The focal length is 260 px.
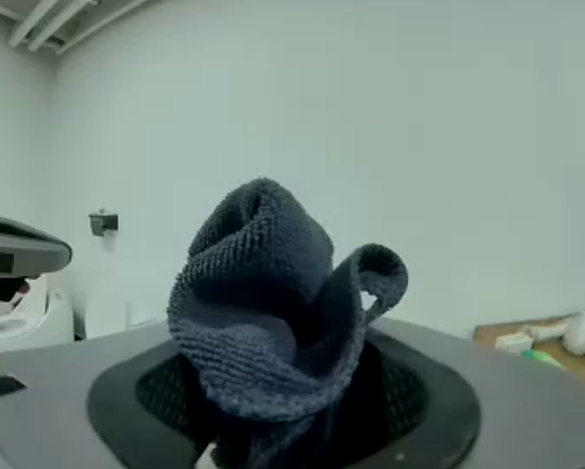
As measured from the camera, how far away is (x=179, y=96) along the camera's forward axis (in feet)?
3.94

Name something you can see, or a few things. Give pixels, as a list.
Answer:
- cloth (271, 317)

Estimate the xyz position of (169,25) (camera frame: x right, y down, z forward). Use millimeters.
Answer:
(-758, -1231, 1173)

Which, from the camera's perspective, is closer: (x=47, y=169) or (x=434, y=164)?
(x=434, y=164)

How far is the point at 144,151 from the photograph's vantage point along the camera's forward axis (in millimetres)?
1340

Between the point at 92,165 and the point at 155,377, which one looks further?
the point at 92,165

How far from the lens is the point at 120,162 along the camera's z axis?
143.3 cm

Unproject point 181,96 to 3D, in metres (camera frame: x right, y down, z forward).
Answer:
(-0.598, -0.716, 1.198)

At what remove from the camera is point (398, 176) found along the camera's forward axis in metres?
0.91

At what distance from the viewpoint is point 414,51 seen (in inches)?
31.48

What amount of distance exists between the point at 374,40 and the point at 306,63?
0.30m

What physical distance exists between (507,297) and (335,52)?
3.871 feet

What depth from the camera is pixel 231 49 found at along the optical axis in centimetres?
105.8

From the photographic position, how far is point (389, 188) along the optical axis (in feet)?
3.05

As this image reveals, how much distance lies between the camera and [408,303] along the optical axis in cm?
97.7

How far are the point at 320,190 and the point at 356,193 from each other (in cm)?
14.4

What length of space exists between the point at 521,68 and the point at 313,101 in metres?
0.84

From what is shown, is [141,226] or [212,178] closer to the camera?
[212,178]
